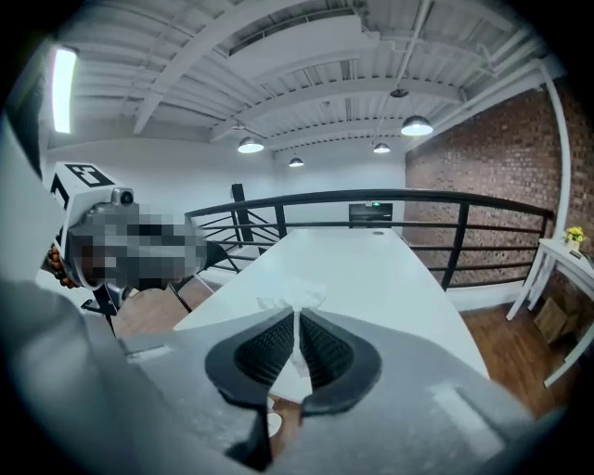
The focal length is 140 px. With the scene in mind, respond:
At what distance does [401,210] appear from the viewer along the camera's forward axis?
5185 mm

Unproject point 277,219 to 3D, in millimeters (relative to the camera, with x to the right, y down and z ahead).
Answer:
(-164, -154, 1139)

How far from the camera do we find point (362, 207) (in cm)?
563.3

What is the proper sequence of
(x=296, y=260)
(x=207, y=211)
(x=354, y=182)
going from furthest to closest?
(x=354, y=182) > (x=207, y=211) > (x=296, y=260)

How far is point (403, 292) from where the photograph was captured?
11.15 inches

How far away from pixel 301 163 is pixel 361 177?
255.9 centimetres

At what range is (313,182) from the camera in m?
5.66

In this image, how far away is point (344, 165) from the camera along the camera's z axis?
5.09 meters

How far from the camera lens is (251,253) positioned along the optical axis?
8.040 ft

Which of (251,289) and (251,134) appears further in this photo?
(251,134)

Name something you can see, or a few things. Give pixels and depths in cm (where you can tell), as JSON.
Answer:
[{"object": "table", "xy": [354, 260], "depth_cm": 47.1}, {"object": "tissue", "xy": [292, 302]}]

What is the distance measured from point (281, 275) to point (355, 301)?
0.769 feet

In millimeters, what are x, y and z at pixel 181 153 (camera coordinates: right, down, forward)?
(-2441, -1776, 2169)

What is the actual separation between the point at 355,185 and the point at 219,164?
15.989 feet

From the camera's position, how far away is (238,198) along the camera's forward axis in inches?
95.20

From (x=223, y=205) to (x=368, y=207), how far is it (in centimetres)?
580.9

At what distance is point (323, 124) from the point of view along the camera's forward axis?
3384 millimetres

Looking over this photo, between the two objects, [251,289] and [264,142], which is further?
[264,142]
